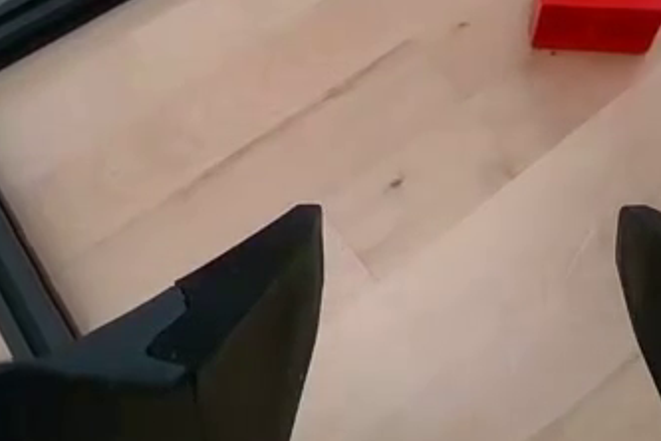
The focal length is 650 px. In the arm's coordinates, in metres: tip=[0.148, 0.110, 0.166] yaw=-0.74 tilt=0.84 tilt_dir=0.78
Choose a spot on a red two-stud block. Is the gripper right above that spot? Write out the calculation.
Red two-stud block: at (596, 6)
Where the gripper would land: (416, 383)
Error right in the image ≈ 0.089 m
Error up in the image ≈ 0.172 m
Image right, in the arm's axes = (cos(yaw), sin(yaw)) = (cos(-0.74), sin(-0.74)) = (0.738, -0.674)
Image up, in the arm's axes = (-sin(yaw), cos(yaw)) = (0.674, 0.738)
Move = error right × image right + error up × image up = 0.089 × (0.738, -0.674) + 0.172 × (0.674, 0.738) = (0.182, 0.067) m
New position = tip + move = (0.148, 0.110) + (0.182, 0.067) = (0.330, 0.177) m
Length of the move = √(0.182² + 0.067²) = 0.194 m
Lined up (within 0.02 m)? 0.194 ≥ 0.02, so no
